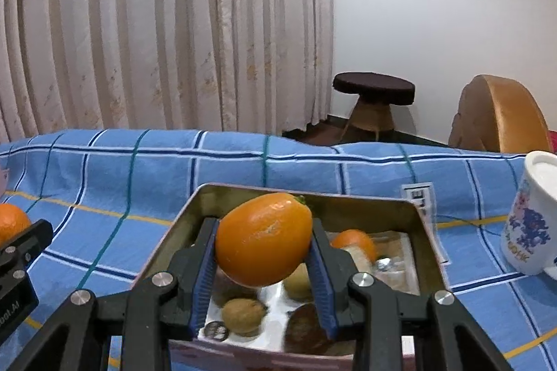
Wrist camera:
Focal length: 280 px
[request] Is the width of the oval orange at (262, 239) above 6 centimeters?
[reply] no
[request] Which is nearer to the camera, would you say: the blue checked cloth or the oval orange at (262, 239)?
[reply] the oval orange
